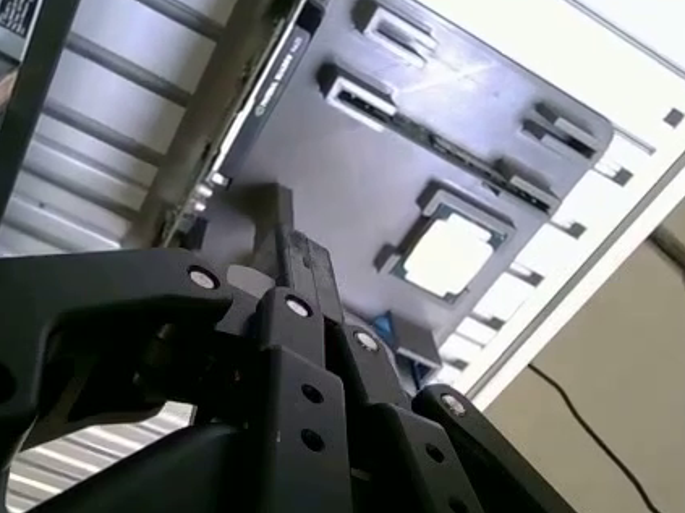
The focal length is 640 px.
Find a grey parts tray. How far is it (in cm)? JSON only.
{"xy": [342, 96], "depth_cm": 32.3}
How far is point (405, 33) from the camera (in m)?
0.305
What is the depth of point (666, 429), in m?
1.637
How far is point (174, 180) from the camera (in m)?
0.367
